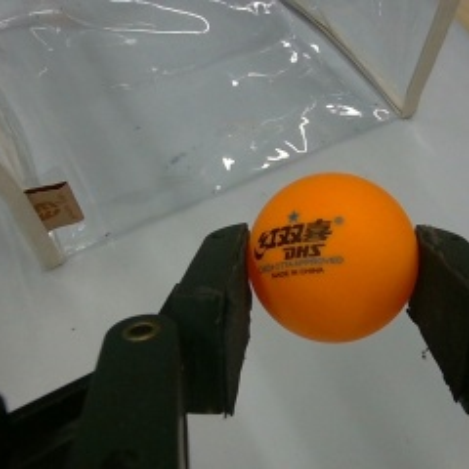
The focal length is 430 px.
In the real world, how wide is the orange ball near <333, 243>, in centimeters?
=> 3 cm
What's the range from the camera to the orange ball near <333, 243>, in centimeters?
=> 7 cm
